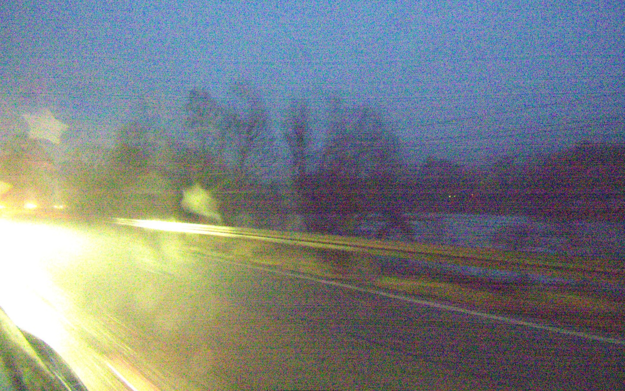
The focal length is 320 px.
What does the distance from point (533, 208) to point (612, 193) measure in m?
6.17

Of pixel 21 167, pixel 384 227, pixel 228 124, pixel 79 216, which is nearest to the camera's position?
pixel 228 124

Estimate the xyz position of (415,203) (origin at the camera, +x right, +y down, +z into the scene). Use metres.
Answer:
(15.04, 1.29, 45.45)

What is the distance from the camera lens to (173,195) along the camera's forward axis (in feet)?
200

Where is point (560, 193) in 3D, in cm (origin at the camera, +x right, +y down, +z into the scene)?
(2480, -9, 3188)

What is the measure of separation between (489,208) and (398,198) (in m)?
12.0

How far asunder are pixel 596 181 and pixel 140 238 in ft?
106

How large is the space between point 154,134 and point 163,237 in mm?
74323

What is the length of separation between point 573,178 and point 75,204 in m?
72.9

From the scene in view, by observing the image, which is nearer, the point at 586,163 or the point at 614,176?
the point at 614,176

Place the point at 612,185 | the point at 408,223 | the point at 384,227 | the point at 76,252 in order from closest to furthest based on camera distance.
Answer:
the point at 76,252, the point at 612,185, the point at 408,223, the point at 384,227

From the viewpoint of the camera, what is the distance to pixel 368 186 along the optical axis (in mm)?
29430

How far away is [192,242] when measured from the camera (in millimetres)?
11196

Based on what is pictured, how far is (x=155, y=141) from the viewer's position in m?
76.0

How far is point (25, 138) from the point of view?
7818 cm

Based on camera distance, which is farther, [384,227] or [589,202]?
[384,227]

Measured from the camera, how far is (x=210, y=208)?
48.2 m

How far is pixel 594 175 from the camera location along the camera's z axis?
87.9 ft

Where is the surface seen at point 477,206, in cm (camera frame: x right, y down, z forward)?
(1036, 72, 1981)

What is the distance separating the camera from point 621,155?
26146mm

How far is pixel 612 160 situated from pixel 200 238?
32.4m

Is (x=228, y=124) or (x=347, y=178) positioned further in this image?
(x=347, y=178)

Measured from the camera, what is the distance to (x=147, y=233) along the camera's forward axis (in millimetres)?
14601
